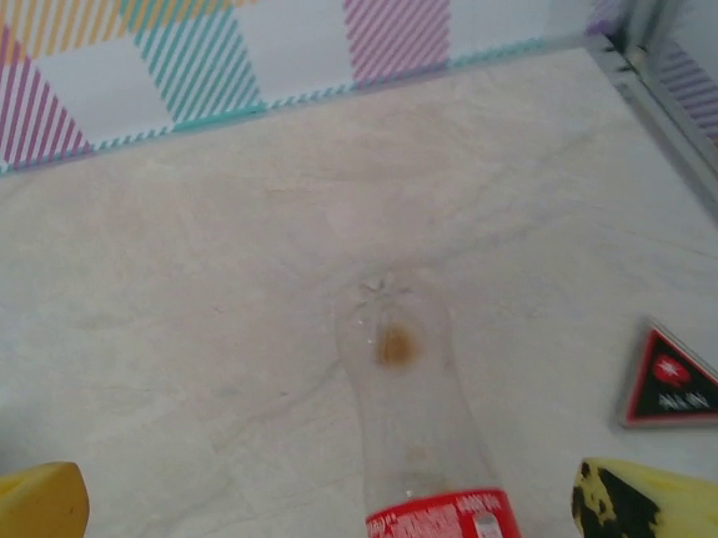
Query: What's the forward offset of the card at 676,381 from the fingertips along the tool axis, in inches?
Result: roughly 5.3 in
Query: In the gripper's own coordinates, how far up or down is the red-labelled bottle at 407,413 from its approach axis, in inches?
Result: down by 3.9 in
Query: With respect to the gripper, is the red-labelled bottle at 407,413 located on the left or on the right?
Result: right
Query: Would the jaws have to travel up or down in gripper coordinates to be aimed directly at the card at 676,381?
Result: down
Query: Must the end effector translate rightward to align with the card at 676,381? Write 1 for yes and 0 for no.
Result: 1
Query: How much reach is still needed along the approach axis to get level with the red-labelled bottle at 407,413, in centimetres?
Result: roughly 14.4 cm
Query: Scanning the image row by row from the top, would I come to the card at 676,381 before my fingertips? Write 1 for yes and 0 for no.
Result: 1
